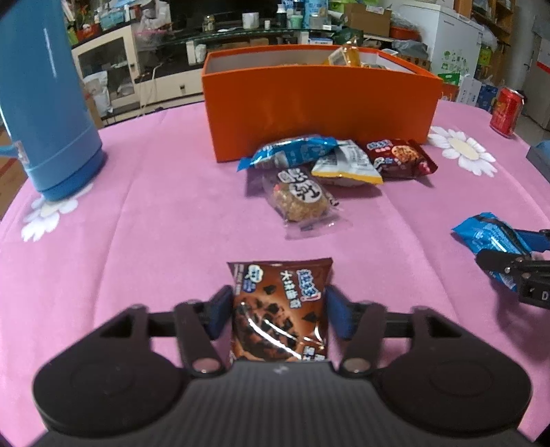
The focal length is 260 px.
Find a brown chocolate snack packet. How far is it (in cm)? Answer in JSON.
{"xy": [280, 309], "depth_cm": 13.0}
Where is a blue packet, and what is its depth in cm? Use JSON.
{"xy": [292, 151], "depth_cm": 22.0}
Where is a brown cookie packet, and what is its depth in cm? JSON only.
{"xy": [400, 156], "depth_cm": 24.0}
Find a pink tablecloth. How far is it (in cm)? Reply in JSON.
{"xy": [138, 241], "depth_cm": 20.2}
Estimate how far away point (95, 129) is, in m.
0.269
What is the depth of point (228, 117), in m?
0.237
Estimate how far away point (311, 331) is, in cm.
12.4
